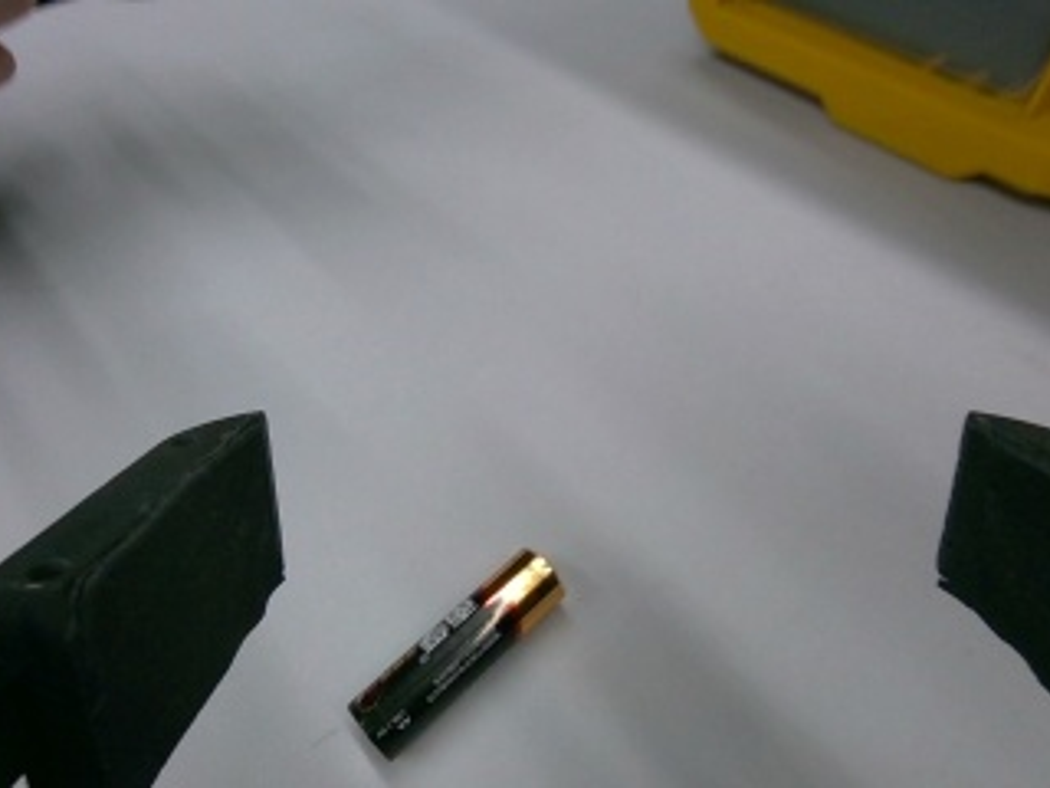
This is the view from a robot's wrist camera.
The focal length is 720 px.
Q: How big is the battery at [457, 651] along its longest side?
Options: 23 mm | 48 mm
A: 48 mm
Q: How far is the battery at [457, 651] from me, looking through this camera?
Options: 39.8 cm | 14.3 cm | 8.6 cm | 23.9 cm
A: 14.3 cm
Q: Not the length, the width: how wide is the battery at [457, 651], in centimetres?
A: 1.1 cm
